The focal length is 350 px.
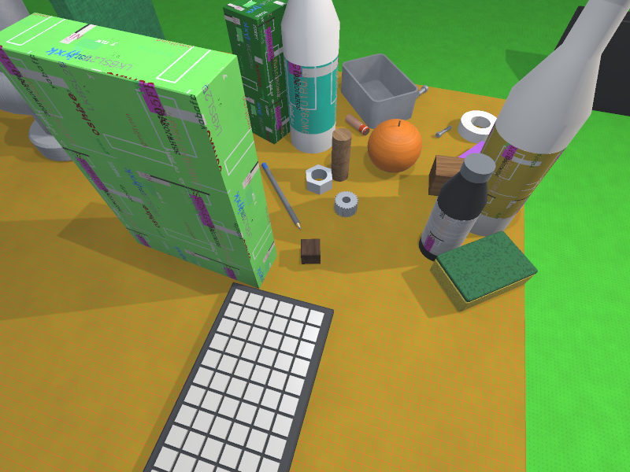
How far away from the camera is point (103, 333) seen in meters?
0.411

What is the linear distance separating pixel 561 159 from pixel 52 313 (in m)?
1.933

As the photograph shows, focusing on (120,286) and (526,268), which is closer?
(526,268)

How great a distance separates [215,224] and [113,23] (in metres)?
1.620

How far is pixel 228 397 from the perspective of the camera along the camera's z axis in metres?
0.354

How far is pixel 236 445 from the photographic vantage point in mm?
332

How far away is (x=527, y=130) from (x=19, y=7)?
631 millimetres

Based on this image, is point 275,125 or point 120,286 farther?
point 275,125

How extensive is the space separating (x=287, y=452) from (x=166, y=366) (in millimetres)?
164

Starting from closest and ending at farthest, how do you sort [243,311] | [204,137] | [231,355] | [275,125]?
[204,137] < [231,355] < [243,311] < [275,125]

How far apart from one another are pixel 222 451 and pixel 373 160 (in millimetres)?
413

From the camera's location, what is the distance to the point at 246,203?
0.331 m

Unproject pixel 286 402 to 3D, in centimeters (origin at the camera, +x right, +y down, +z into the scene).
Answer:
(-2.9, 16.8, 35.0)

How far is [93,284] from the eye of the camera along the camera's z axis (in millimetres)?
448

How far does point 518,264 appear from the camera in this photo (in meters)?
0.415

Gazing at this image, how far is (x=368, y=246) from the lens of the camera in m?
0.474

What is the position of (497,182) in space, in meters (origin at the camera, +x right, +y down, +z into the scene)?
(0.212, -0.063, 0.405)

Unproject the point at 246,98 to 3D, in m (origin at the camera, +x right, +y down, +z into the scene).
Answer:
(-0.108, -0.219, 0.554)

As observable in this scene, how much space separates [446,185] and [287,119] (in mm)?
312

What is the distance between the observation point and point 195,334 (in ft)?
1.340

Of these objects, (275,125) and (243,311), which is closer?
(243,311)

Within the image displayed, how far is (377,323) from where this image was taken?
413mm

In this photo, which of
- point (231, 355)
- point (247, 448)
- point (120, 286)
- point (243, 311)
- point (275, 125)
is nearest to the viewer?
point (247, 448)
